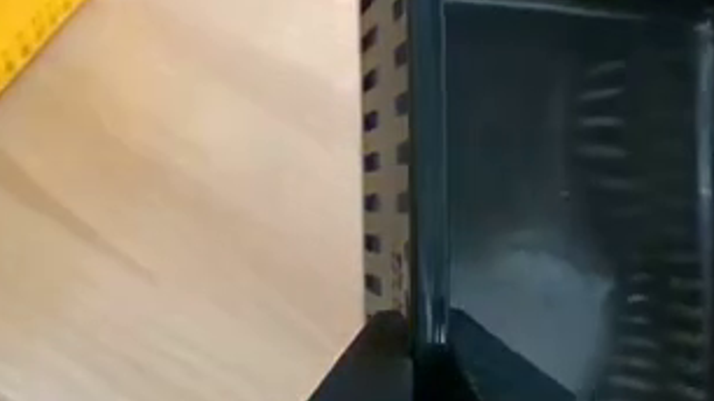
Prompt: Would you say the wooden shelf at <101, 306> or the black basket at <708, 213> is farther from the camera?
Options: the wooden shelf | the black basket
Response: the wooden shelf

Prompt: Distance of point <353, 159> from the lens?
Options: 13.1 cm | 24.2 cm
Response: 24.2 cm

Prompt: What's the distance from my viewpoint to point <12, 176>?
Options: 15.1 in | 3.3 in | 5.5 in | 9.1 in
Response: 9.1 in

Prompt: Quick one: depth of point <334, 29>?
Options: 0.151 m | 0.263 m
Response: 0.263 m

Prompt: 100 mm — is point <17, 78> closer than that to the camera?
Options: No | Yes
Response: No

